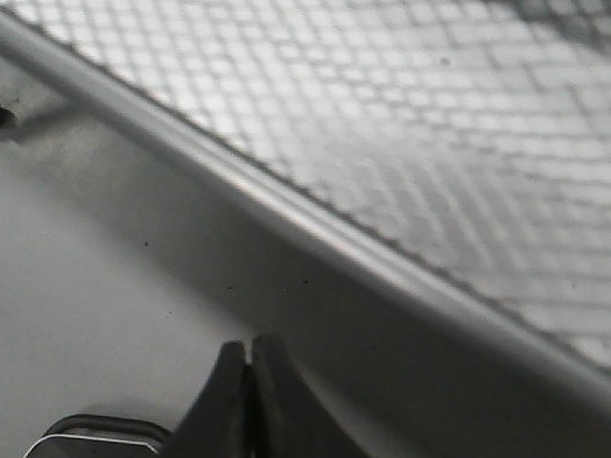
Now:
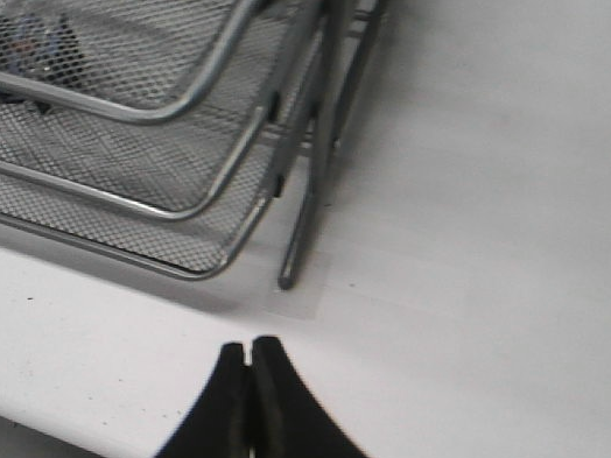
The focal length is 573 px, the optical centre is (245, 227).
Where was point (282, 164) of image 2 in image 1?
out of view
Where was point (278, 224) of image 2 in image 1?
out of view
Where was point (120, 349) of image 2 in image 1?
out of view
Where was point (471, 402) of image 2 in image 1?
out of view
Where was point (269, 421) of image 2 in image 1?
on the gripper
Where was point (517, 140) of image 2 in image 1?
out of view
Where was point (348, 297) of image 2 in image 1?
out of view
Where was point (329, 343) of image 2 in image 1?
out of view
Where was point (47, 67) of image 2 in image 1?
out of view
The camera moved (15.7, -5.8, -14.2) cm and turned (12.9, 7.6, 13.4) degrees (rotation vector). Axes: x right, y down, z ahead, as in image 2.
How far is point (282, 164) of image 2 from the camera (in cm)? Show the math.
Same point in image 1: out of view, so can't triangulate
Depth by eye ~ 27.6 cm
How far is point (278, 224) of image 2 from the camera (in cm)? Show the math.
Same point in image 1: out of view, so can't triangulate
Depth by eye ~ 34.5 cm
